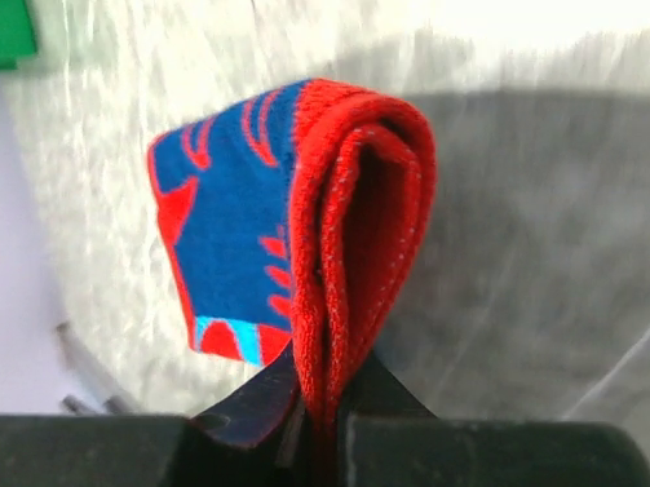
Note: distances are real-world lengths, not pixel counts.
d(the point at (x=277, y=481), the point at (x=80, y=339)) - 695 mm
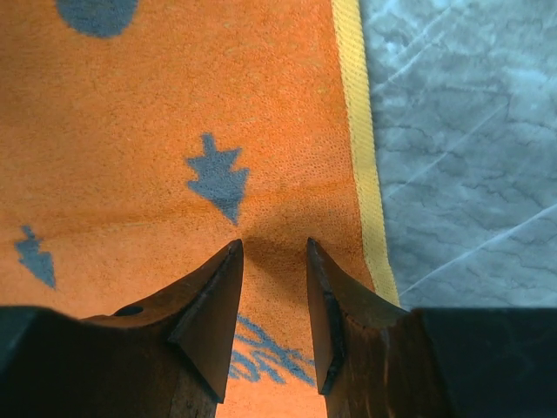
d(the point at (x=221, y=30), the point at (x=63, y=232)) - 133 mm
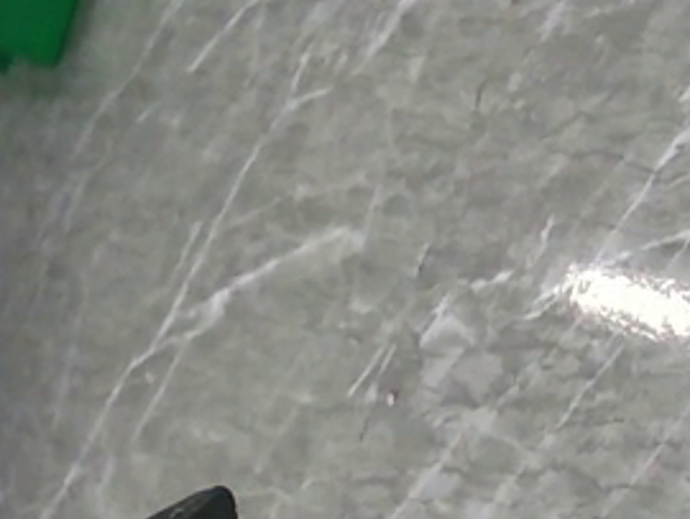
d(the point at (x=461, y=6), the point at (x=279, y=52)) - 107 mm
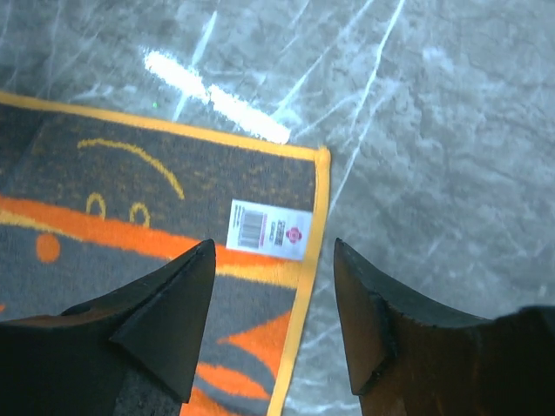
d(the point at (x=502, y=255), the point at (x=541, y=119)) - 78 mm
